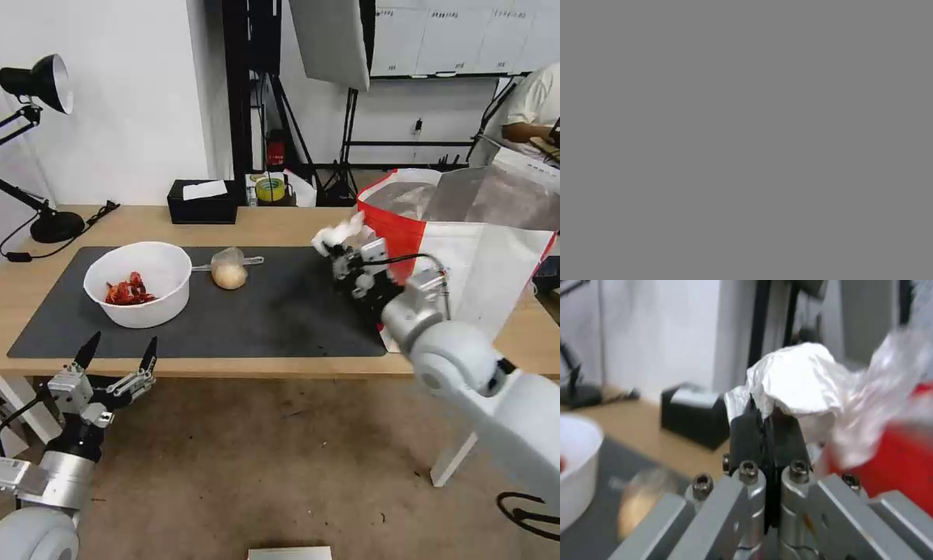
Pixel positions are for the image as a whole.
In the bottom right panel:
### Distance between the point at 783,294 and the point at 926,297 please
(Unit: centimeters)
Around 163.9 centimeters.

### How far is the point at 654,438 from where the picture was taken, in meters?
The depth is 0.688 meters.

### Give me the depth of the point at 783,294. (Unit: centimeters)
Estimated at 120.2 centimeters.

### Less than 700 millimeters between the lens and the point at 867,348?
Nope

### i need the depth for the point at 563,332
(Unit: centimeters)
About 94.3 centimeters.

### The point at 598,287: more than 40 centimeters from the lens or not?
Yep

